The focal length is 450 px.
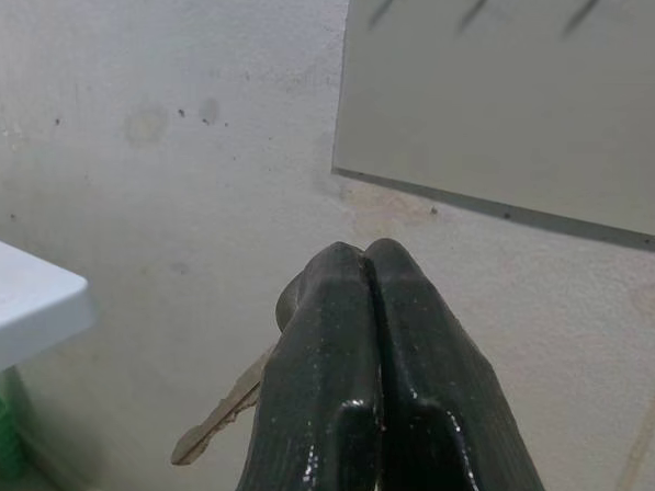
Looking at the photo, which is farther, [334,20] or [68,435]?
[68,435]

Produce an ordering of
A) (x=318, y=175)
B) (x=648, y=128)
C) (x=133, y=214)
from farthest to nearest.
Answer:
(x=133, y=214) > (x=318, y=175) > (x=648, y=128)

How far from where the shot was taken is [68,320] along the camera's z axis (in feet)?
1.28

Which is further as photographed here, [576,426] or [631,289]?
[576,426]

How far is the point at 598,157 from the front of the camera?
0.870 ft

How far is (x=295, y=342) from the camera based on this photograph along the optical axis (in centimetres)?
6.4

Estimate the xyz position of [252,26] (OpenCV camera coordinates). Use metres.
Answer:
(-0.063, -0.187, 0.368)

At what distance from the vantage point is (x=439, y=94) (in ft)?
0.99

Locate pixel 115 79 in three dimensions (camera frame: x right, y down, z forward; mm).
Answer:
(-235, -185, 478)

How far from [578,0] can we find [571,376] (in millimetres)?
245

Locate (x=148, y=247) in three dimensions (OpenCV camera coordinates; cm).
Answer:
(-21.8, 0.1, 53.2)

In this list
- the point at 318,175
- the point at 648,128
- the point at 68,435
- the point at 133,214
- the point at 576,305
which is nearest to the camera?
the point at 648,128

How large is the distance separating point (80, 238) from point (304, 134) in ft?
1.37

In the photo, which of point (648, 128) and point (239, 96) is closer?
point (648, 128)

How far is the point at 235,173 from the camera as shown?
42.5 cm

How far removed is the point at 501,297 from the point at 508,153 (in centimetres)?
10.5

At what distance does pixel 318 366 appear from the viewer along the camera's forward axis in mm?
60

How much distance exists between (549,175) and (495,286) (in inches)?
3.50

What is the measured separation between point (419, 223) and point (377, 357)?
0.29m

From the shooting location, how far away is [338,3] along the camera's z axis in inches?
12.72

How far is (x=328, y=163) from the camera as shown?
0.37 m

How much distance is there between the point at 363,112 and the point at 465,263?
139mm

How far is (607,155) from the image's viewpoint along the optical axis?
26.3 cm
